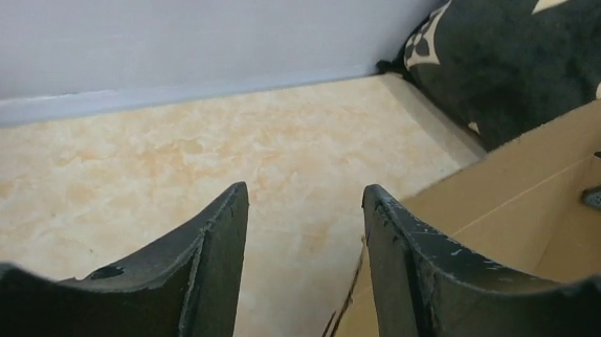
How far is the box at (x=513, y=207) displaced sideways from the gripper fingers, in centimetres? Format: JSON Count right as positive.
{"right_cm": 14.0}
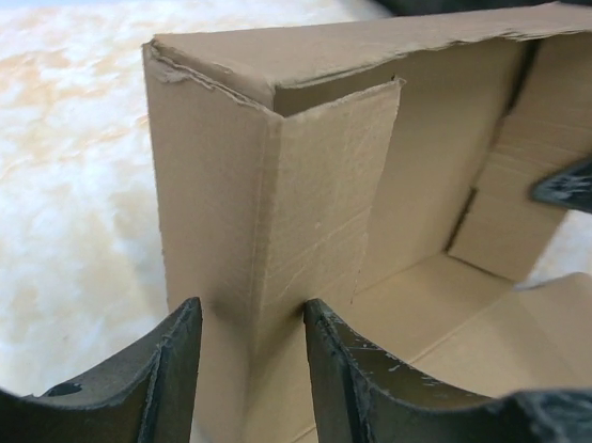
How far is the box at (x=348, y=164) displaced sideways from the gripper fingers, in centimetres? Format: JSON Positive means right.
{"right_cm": 2.7}
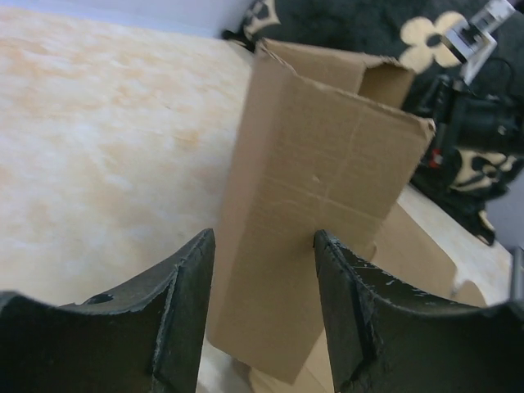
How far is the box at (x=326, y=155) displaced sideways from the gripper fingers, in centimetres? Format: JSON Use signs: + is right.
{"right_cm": 2.4}
